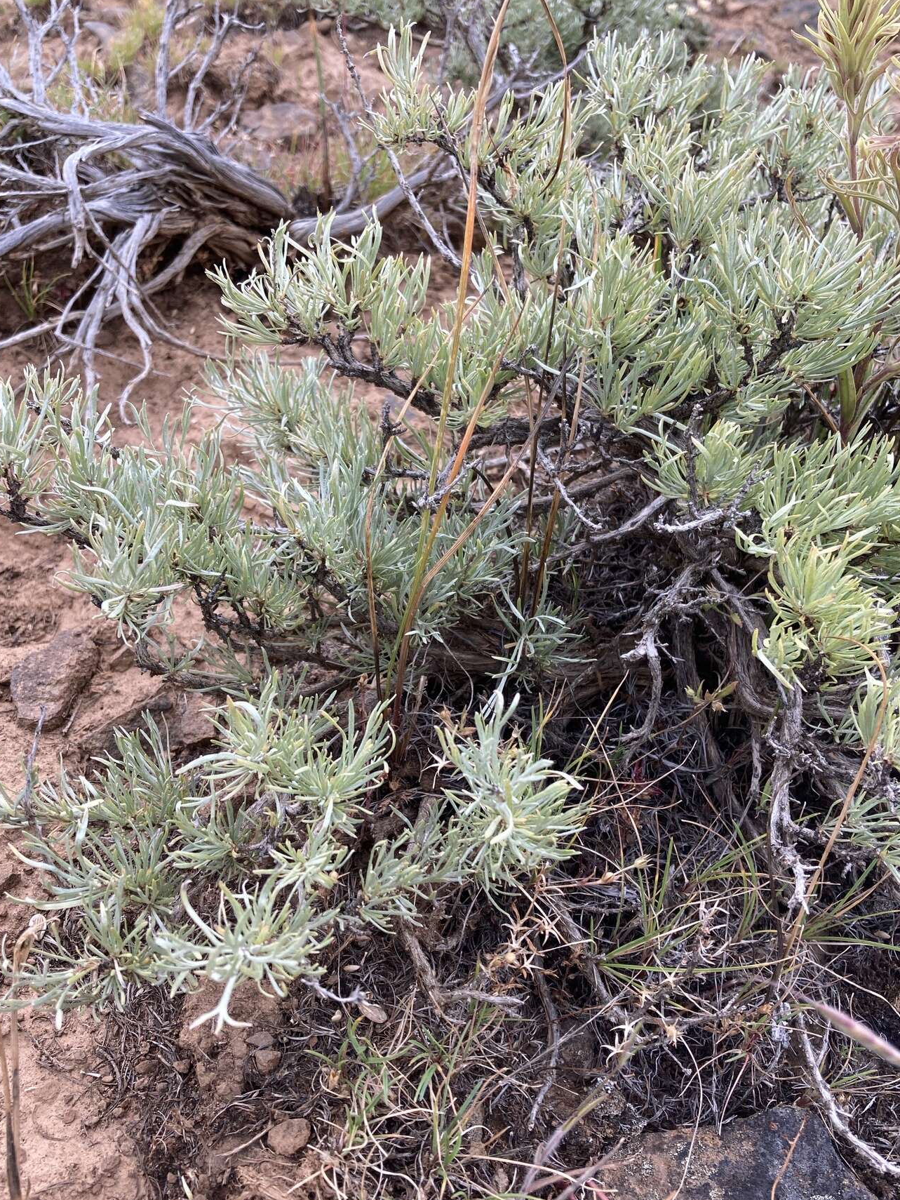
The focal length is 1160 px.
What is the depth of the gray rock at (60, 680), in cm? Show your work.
Edges: (84, 630), (21, 726)
Real size ≈ 5.5 cm
Apparent size = √((84 - 21)² + (726 - 630)²) = 115 px
Depth = focal length · real size / apparent size = 1160 · 5.5 / 115 = 55.5 cm
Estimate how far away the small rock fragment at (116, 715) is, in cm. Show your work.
Edges: (71, 744), (167, 683)
Real size ≈ 5.3 cm
Apparent size = √((167 - 71)² + (744 - 683)²) = 114 px
Depth = focal length · real size / apparent size = 1160 · 5.3 / 114 = 53.9 cm
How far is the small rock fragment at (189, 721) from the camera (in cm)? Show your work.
Edges: (187, 691), (187, 749)
Real size ≈ 2.7 cm
Apparent size = 749 - 691 = 58 px
Depth = focal length · real size / apparent size = 1160 · 2.7 / 58 = 54.0 cm
